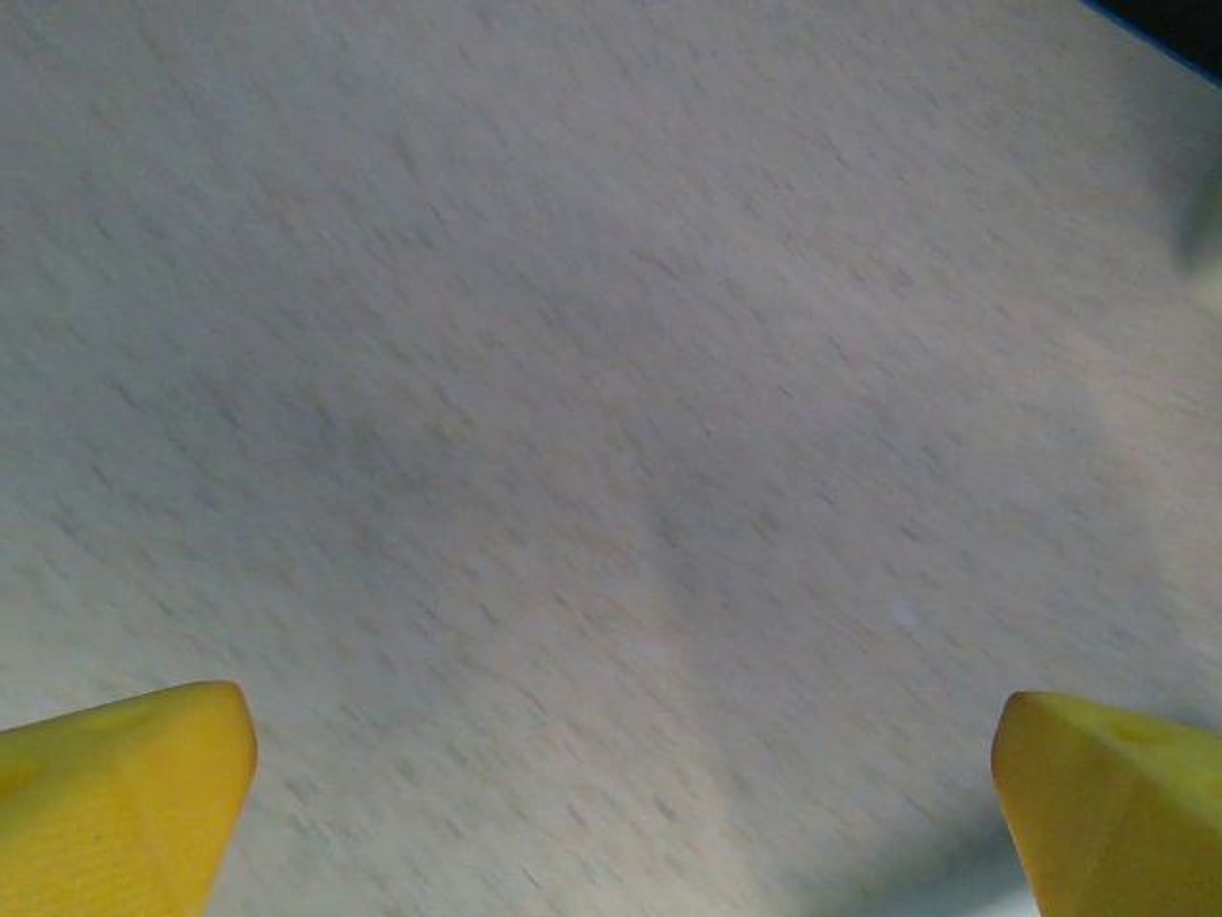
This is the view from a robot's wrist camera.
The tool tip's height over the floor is 0.14 m.
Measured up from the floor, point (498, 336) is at 0.00 m.
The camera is 0.24 m above the floor.
